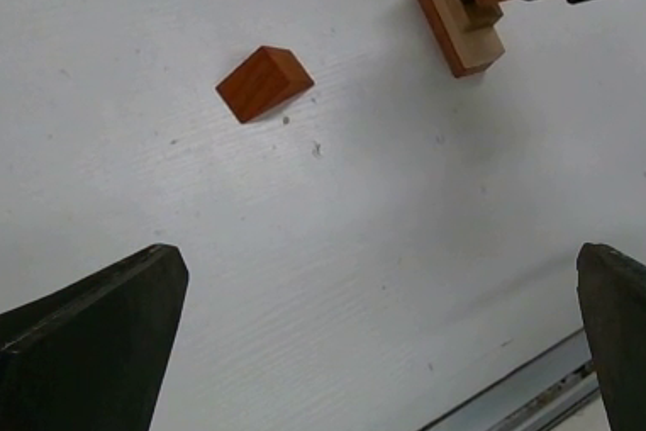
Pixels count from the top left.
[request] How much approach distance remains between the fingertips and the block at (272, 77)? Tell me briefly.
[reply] 22.1 cm more.
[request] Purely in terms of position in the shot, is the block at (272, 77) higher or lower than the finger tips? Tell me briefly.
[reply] The block at (272, 77) is higher in the shot.
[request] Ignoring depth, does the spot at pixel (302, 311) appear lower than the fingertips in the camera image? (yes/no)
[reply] Yes.
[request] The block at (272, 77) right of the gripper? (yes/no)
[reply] no
